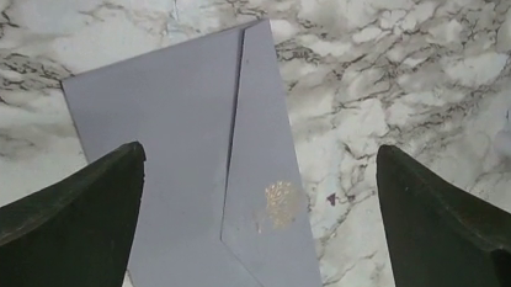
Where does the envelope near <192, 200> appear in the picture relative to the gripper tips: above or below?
below
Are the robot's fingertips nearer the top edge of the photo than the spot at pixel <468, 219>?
yes
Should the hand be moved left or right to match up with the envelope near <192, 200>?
left
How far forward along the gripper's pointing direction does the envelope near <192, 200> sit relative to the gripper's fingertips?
4.3 centimetres
